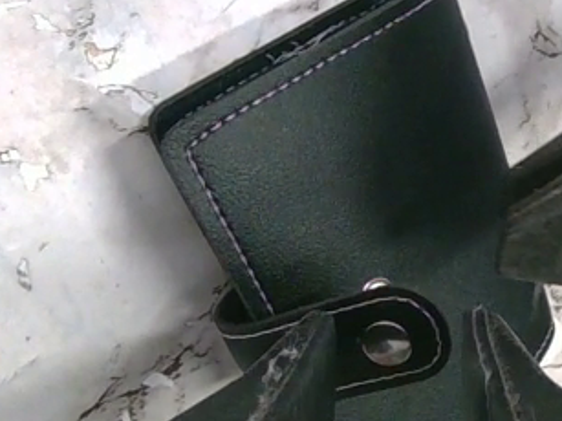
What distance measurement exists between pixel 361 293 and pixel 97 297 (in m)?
0.05

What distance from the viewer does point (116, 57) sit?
0.506 feet

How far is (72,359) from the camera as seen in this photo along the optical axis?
161mm

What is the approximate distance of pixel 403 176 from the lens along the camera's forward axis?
0.546 feet

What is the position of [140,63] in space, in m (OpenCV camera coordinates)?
(-0.025, -0.027, 0.157)

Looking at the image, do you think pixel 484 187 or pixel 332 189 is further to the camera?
pixel 484 187

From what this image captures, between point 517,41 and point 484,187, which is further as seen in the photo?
point 517,41

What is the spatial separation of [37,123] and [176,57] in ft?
0.09

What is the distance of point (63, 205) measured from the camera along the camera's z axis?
155mm

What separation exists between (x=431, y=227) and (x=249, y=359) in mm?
48

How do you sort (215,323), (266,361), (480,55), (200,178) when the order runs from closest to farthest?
(266,361) < (200,178) < (215,323) < (480,55)

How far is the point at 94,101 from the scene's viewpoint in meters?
0.15

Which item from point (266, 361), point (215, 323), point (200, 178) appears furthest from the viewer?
point (215, 323)

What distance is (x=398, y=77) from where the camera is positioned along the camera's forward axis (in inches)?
6.39

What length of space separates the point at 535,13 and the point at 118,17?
0.363 feet

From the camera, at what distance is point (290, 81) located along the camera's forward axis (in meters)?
0.15

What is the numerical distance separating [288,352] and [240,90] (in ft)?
0.17

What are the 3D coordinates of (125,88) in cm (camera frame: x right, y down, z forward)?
(-2.8, -2.2, 15.6)

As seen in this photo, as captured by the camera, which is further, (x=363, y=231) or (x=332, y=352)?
(x=363, y=231)

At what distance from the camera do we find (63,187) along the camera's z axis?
6.06 inches

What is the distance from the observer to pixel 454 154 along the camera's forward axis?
174mm

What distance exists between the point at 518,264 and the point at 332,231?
38 mm

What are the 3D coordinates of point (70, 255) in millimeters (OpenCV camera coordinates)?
(-38, 8, 157)
